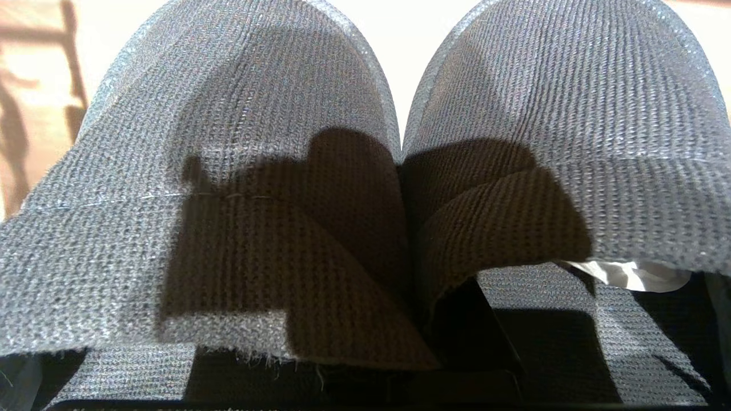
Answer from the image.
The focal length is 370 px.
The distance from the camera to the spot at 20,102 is 44.9 cm.
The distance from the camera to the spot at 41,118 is 45.4 cm.
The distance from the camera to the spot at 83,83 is 44.1 cm.
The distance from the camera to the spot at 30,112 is 45.2 cm.
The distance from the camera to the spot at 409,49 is 42.2 cm.
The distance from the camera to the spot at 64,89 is 44.4 cm.
